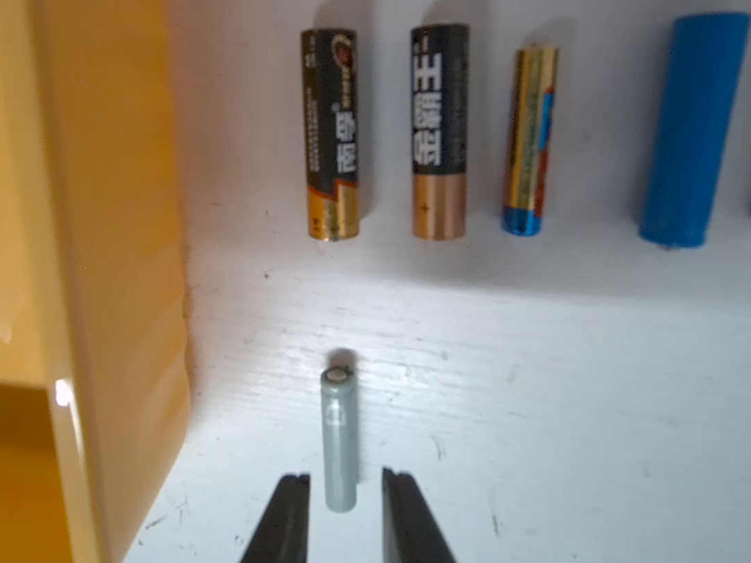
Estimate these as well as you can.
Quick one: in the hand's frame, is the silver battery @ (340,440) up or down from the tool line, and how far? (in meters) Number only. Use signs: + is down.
0.025
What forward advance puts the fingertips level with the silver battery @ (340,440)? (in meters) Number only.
0.036
